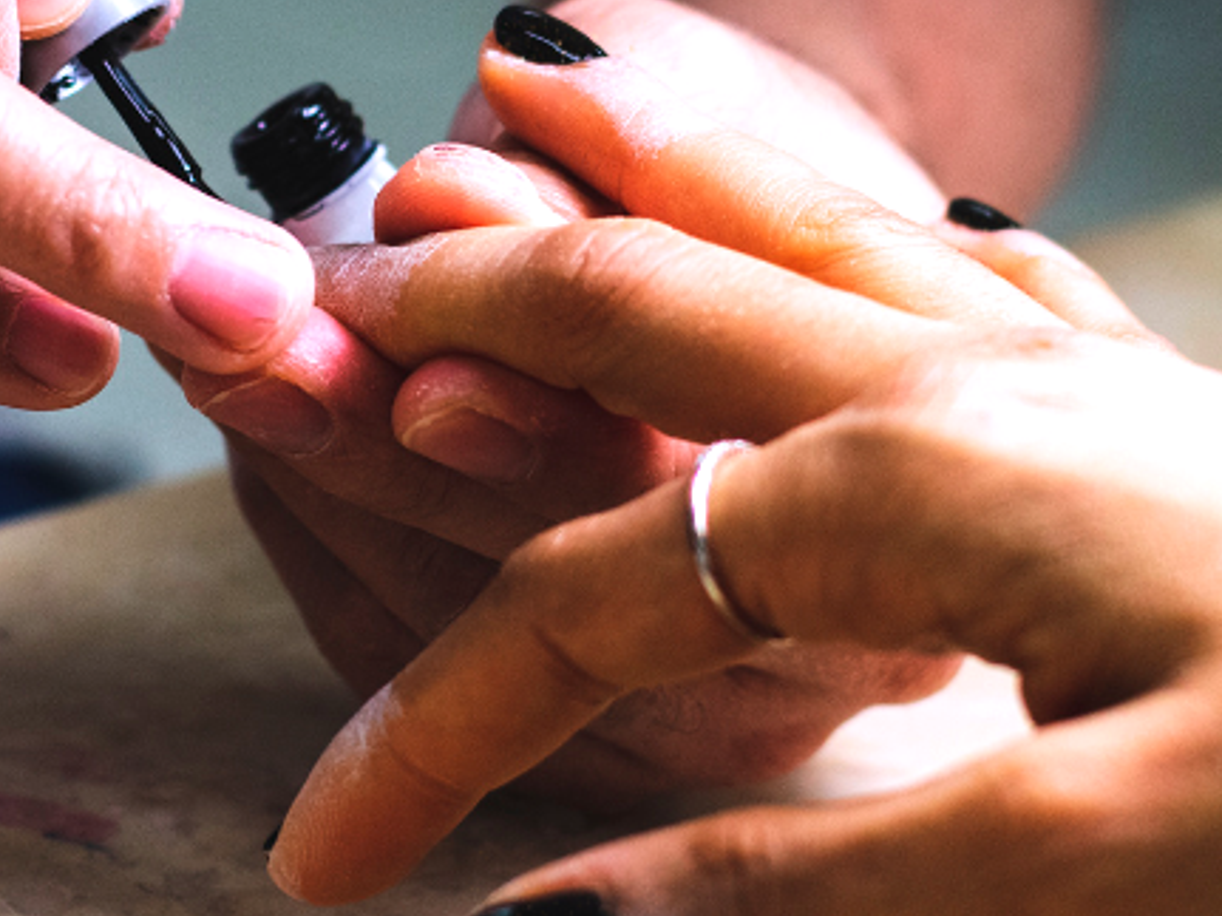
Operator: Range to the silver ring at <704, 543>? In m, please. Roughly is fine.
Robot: 0.22 m.
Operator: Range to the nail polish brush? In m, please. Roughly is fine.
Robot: 0.28 m.
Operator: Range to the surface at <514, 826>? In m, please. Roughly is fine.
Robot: 0.28 m.
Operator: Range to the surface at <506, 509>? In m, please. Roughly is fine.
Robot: 0.27 m.
